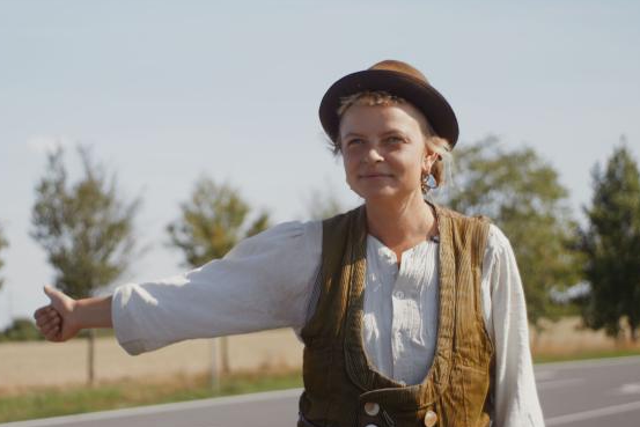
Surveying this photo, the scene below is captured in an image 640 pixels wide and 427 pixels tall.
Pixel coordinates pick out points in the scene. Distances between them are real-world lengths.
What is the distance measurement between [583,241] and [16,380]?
2814 centimetres

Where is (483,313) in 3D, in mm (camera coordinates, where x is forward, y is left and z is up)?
(2599, -426, -260)

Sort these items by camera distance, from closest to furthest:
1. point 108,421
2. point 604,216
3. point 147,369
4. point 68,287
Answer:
point 108,421 < point 68,287 < point 147,369 < point 604,216

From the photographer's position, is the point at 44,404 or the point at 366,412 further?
the point at 44,404

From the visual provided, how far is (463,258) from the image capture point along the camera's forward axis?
103 inches

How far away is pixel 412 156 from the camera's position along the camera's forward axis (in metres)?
2.63

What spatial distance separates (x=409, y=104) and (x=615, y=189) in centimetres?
4480

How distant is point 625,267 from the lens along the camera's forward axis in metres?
44.0

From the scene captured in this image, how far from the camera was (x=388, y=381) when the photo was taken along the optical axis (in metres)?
2.40

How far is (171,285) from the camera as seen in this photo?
2.60 metres

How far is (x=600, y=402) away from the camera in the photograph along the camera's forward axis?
16.5 m

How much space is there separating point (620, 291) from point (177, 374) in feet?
88.0

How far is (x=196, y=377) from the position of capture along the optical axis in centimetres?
2177

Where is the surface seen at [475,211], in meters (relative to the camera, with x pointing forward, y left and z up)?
(50.60, -7.84, 0.11)

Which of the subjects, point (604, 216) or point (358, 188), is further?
point (604, 216)

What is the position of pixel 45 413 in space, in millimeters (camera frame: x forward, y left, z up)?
(15100, 4233, -3088)

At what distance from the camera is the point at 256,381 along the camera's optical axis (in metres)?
21.1

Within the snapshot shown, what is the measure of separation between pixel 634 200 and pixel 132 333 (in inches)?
1738

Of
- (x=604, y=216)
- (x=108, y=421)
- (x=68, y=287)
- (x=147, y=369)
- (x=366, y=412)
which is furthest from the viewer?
(x=604, y=216)

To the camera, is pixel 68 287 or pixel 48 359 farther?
pixel 48 359

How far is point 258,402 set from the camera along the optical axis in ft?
55.3

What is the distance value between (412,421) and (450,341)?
0.23m

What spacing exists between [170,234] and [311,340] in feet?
78.4
